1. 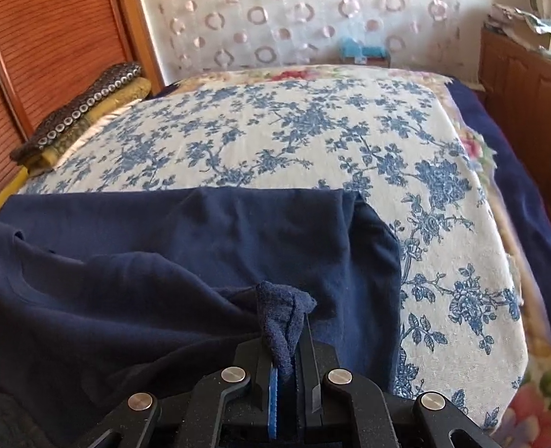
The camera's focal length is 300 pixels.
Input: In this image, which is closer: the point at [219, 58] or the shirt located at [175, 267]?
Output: shirt located at [175, 267]
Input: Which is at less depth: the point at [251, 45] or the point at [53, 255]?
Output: point at [53, 255]
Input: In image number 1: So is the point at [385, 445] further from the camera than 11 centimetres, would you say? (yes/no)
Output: No.
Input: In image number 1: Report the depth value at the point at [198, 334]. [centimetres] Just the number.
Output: 13.7
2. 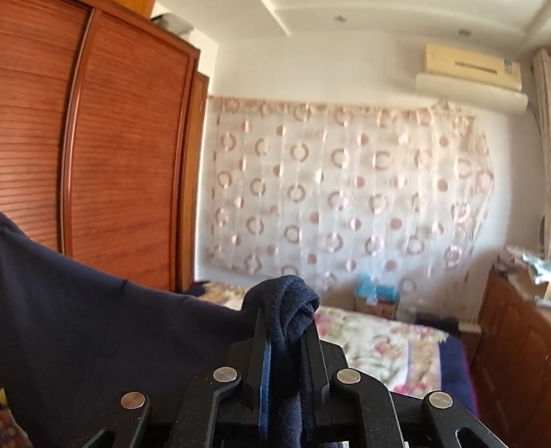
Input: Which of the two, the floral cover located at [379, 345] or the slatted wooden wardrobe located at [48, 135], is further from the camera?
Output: floral cover
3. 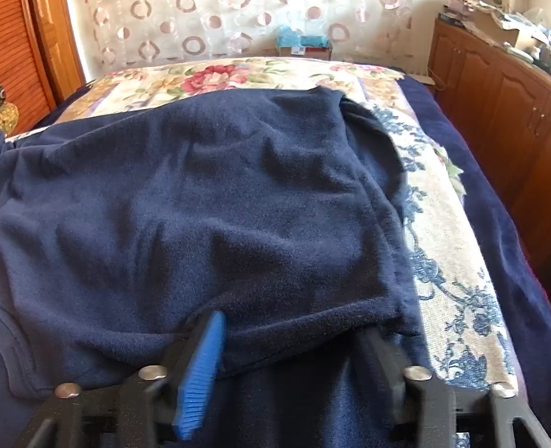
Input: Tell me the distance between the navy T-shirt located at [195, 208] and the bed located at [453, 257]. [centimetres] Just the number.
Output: 14.4
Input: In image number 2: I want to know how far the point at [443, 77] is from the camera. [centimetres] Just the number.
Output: 163.7
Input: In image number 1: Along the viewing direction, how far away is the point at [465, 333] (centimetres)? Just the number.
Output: 13.4
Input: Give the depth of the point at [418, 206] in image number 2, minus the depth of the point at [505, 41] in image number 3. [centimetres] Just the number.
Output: 111.7
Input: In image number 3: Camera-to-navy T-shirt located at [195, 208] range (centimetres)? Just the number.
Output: 15.9
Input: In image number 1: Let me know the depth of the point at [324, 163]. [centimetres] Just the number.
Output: 26.8
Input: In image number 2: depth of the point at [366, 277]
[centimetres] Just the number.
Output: 217.0
